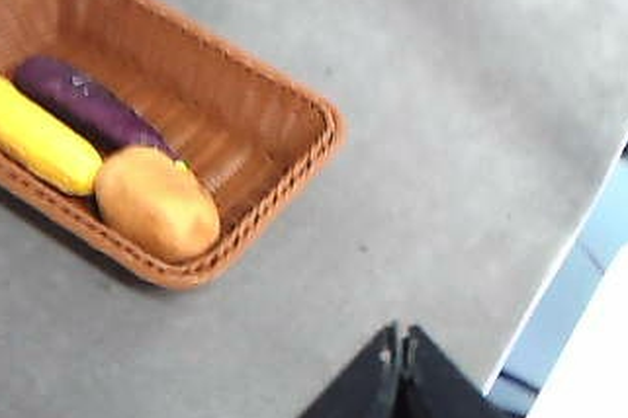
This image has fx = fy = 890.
Which border of the frame, left or right, lies furthest from the brown potato?

right

If a lidar swept both from the same distance, which of the brown potato or the basket at pixel 249,127 would it hit with more beams?

the basket

If both were equally far from the lens, would the basket at pixel 249,127 block less of the view behind it than the eggplant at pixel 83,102?

no

Would turning the camera left swing it away from or toward the brown potato?

toward

If the robot turns its camera a little to the right, does the eggplant move toward the middle of the view?

no

